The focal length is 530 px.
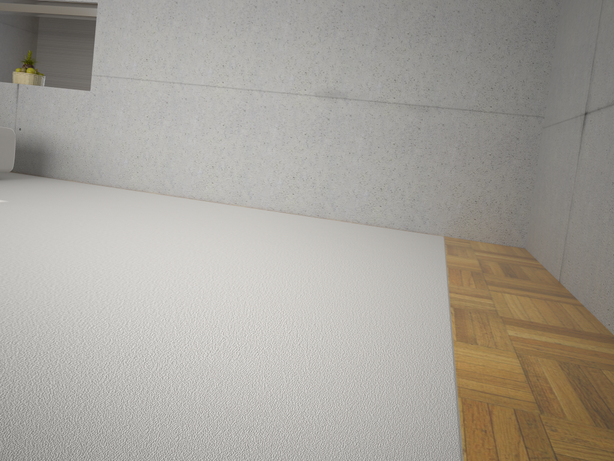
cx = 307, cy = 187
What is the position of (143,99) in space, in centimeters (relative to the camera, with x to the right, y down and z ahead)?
(-175, -94, 566)

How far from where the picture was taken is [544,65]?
4695 mm

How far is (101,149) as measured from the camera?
5.81 metres

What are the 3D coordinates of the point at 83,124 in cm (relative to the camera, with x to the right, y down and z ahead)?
(-247, -70, 584)

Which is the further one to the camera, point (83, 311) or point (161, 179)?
point (161, 179)

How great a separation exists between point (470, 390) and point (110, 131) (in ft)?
16.6

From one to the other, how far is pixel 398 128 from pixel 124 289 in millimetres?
3409

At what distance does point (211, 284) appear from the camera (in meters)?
2.43

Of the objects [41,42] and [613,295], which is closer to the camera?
[613,295]

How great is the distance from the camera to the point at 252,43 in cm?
534

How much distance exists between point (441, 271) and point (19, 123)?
16.7 ft

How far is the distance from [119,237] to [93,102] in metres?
3.10

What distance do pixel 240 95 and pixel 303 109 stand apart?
26.8 inches

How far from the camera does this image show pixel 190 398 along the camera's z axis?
1.36 m

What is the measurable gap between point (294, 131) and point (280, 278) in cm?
279

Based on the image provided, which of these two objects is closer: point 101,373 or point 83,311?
point 101,373

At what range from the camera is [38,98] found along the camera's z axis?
597cm

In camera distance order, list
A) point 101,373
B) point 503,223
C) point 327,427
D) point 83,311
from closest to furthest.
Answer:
point 327,427
point 101,373
point 83,311
point 503,223

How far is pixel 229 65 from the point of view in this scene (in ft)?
17.7

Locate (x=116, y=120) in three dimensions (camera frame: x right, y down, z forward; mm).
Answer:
(-2062, -733, 5742)

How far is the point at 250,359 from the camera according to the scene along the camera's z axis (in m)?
1.64

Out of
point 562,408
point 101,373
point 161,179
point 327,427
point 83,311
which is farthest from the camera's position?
point 161,179

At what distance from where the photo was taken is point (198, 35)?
5470 millimetres
